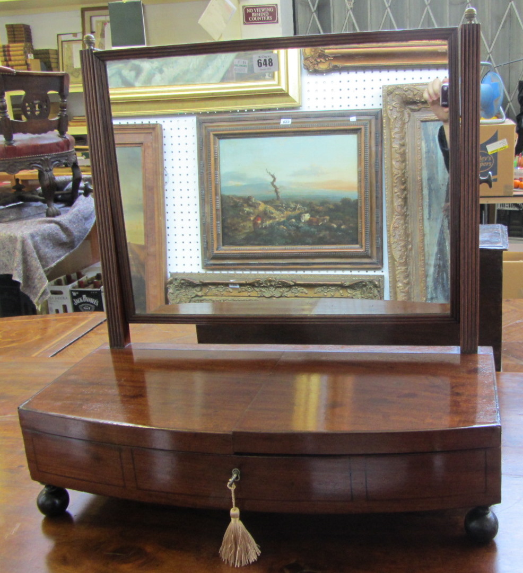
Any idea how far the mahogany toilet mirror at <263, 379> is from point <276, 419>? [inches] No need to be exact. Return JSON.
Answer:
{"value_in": 4}
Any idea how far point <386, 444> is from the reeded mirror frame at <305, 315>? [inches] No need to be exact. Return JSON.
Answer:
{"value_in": 11}
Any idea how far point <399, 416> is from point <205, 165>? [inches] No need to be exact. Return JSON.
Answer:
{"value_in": 16}
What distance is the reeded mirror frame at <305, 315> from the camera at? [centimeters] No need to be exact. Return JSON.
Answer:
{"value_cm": 113}
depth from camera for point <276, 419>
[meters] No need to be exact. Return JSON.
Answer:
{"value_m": 0.94}
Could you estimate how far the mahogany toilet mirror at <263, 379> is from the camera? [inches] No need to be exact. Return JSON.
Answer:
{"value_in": 41}
